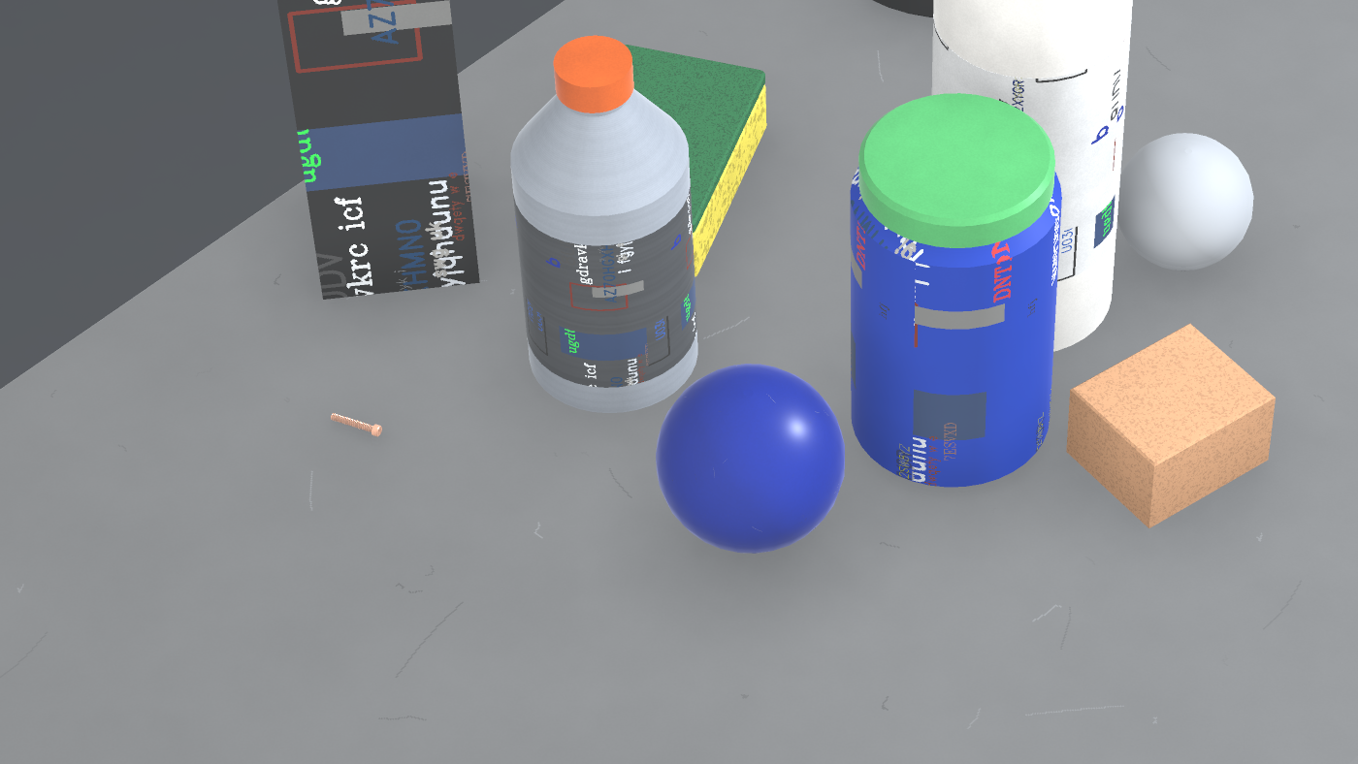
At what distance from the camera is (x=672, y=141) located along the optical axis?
1.38 m

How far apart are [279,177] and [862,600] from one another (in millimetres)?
1330

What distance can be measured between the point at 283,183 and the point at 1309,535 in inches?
53.72

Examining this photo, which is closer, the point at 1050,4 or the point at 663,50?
the point at 1050,4

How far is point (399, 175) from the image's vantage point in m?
1.45

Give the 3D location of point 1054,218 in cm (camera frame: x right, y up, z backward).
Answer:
(14.0, 6.1, -133.1)

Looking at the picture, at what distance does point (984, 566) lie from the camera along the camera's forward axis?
1381 millimetres

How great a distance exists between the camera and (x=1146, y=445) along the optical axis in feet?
4.50

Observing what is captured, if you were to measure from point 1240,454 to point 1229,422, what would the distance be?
0.078 ft

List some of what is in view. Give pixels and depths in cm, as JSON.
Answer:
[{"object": "bottle", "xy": [605, 237], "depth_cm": 137.4}, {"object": "ball", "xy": [750, 459], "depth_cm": 133.8}]

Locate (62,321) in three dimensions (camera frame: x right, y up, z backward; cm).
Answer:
(-43.7, 4.3, -253.3)

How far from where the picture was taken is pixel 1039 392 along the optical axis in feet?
4.55

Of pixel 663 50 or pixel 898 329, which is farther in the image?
pixel 663 50

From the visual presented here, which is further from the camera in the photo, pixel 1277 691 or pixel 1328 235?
pixel 1328 235

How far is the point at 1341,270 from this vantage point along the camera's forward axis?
148.6 centimetres

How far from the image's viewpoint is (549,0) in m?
2.76

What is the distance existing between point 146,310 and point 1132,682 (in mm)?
446

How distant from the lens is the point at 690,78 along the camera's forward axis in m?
1.54
